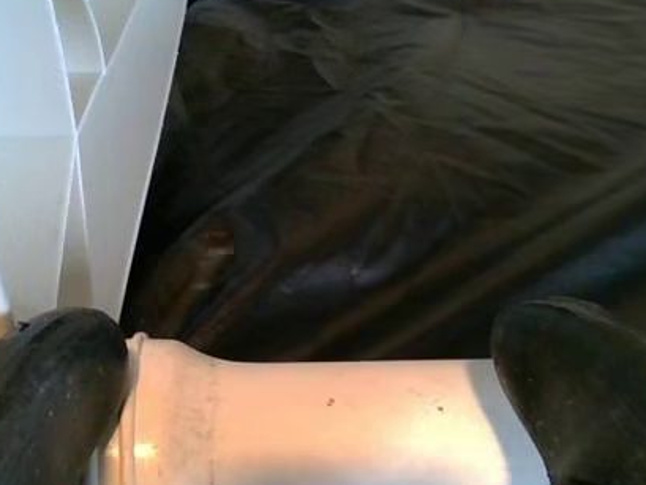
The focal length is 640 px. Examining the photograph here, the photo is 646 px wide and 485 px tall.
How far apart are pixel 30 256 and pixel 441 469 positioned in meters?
0.071

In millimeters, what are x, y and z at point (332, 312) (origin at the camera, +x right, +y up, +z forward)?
(2, -20, 183)

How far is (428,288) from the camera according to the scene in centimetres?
19.3

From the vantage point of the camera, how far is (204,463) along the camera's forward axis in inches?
3.70

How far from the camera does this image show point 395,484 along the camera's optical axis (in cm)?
9.8

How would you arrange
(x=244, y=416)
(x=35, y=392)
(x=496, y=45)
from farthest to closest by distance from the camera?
(x=496, y=45) → (x=244, y=416) → (x=35, y=392)

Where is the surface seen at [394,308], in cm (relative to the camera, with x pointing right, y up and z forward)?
(2.0, -1.9, 18.6)

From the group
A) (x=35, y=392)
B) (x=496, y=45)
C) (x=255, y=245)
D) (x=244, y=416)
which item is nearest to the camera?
(x=35, y=392)

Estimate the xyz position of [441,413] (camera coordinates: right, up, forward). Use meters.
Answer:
(0.019, -0.027, 0.104)

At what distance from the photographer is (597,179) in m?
0.249

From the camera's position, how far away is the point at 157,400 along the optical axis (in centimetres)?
9.4

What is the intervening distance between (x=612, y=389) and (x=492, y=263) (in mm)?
131

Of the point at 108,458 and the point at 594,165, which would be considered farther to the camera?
the point at 594,165

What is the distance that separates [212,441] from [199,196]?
0.143 meters

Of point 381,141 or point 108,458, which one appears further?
point 381,141

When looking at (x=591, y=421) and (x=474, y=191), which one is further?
(x=474, y=191)

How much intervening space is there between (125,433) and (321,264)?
11.5 centimetres

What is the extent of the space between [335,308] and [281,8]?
0.323 meters

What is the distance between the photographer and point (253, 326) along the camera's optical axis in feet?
0.575

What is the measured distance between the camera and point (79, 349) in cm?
7.7

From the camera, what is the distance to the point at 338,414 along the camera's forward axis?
100 millimetres

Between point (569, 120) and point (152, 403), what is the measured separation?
0.835 ft

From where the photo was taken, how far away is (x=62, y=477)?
0.232 ft
